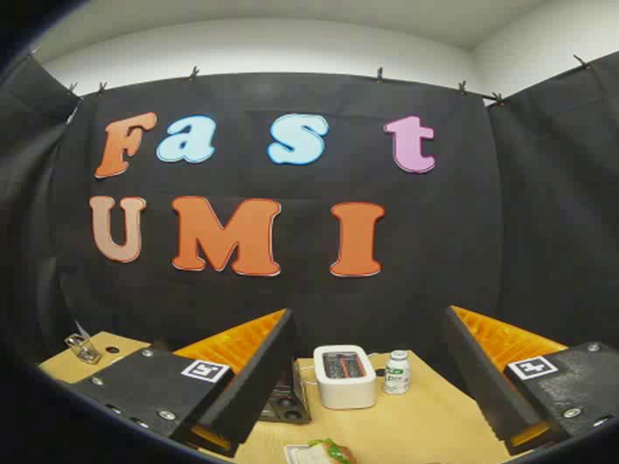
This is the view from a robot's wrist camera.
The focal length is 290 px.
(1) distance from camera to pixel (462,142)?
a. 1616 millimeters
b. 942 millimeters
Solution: b. 942 millimeters
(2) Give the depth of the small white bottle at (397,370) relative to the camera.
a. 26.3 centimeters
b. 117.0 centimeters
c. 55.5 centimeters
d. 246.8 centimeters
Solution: c. 55.5 centimeters
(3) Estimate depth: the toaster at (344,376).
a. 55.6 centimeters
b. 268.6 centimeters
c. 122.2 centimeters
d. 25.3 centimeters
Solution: a. 55.6 centimeters
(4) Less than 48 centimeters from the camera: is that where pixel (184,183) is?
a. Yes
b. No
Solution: b. No
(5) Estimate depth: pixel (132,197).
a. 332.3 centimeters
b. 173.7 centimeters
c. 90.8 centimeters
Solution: c. 90.8 centimeters
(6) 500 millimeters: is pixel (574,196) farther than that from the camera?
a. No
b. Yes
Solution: b. Yes
